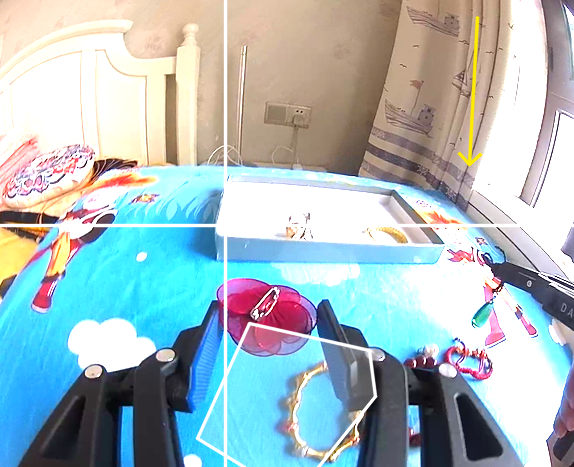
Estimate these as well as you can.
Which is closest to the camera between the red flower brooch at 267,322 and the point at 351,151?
the red flower brooch at 267,322

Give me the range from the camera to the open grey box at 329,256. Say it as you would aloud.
twenty-eight centimetres

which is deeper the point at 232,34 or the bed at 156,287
the point at 232,34

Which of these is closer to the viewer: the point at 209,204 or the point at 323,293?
the point at 323,293

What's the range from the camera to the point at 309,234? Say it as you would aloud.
thirty centimetres

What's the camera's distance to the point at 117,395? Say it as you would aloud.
five centimetres

